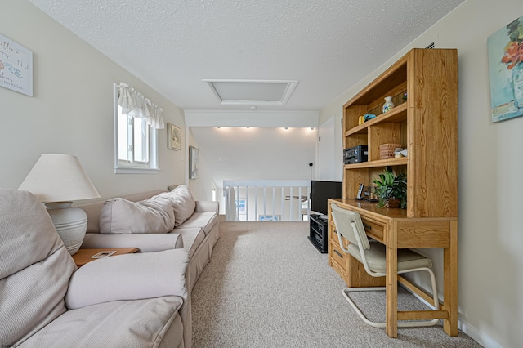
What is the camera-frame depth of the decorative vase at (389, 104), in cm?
179.6
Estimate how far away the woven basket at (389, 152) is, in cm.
179.2
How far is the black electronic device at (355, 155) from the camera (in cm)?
217.4
